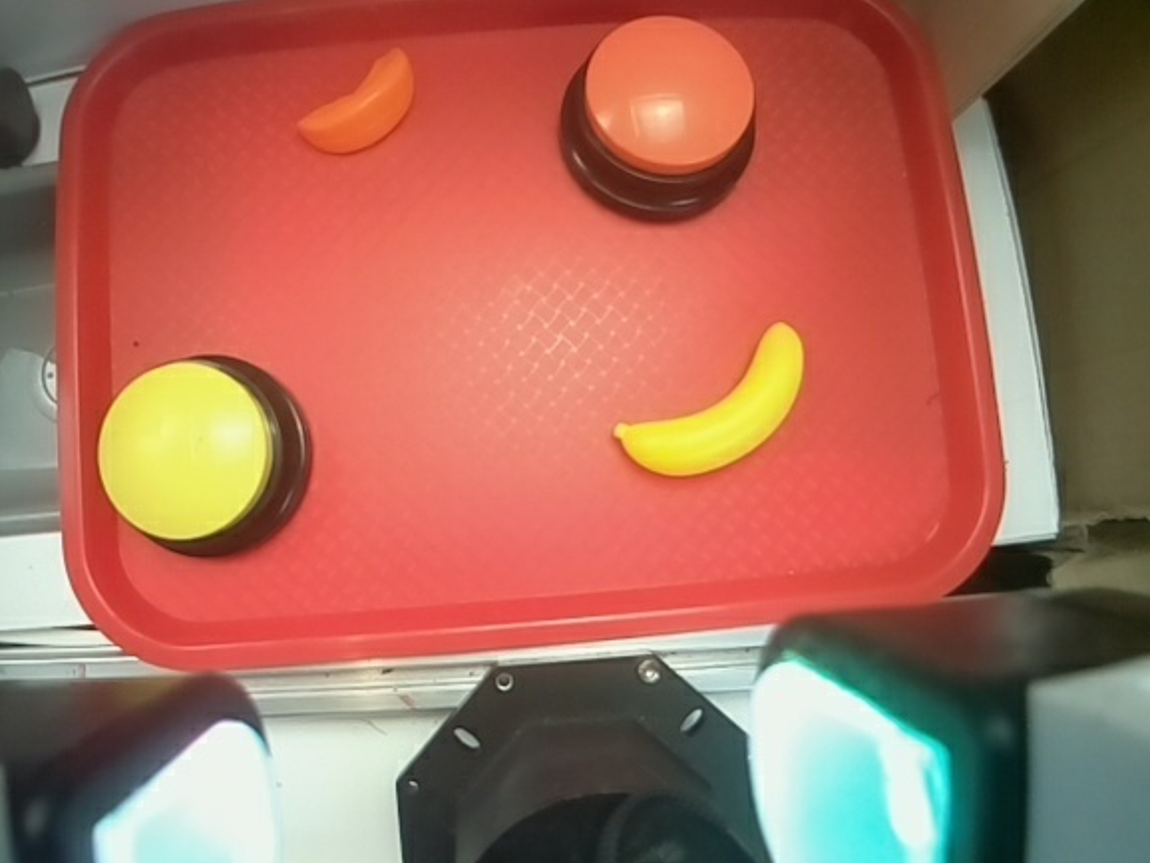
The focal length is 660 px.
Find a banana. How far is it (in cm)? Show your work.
Pixel: (723, 414)
Opposite edges: (643, 466), (805, 361)
Size in the image = sqrt((805 - 643)^2 + (466 - 361)^2) = 193 px
Physical size: about 8.6 cm
Depth = focal length * physical size / size in the image = 660 * 8.6 / 193 = 29.4 cm
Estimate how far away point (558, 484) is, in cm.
29.4
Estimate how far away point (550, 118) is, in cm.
30.5
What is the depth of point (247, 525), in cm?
26.6
